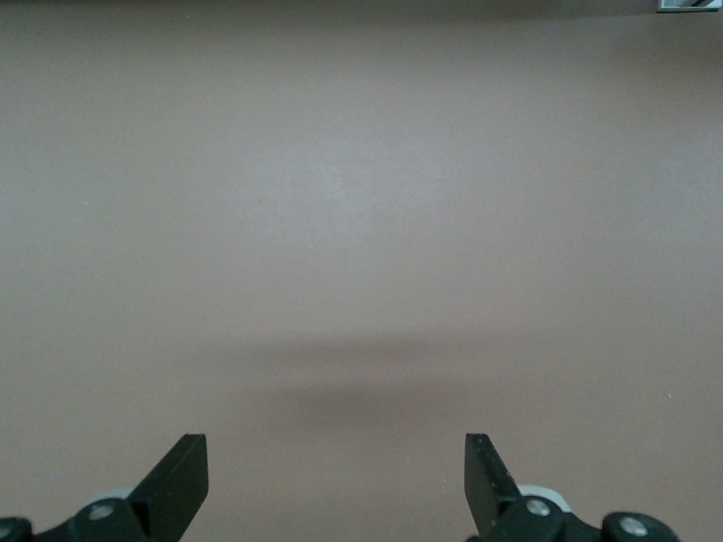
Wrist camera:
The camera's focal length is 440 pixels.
What depth would a depth sensor at the camera report for the spot at (84, 386)? Roughly is fine.
About 587 mm
What's the depth of the spot at (357, 334) in this frame? Roughly is fine.
About 591 mm
So how far is the spot at (84, 386) from the spot at (105, 53)? Roughly is fine.
About 439 mm
depth from camera for the spot at (489, 54)
Roughly is fine.
About 568 mm
What's the range from the camera to the spot at (73, 363)? Roughly is fine.
About 584 mm
Give me the range from the camera to the spot at (455, 280). Roughly is fine.
About 589 mm
